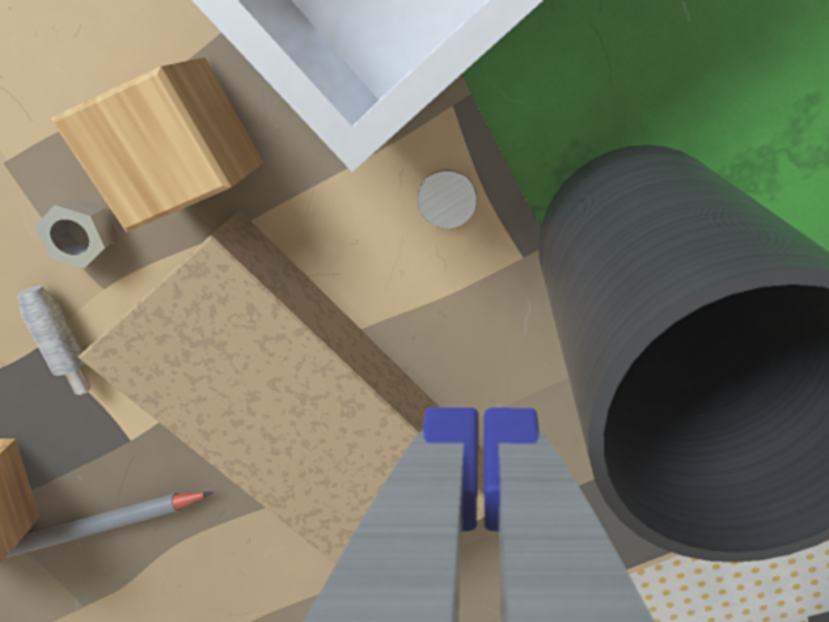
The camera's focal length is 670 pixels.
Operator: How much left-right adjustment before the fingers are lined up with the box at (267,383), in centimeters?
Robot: Left: 7.2 centimeters
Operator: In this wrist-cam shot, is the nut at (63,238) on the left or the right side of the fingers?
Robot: Left
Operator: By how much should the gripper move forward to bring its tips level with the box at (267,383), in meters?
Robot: 0.104 meters
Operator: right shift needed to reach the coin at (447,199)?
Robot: No
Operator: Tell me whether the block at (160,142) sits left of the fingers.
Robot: Yes
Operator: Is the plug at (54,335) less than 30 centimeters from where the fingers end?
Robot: Yes
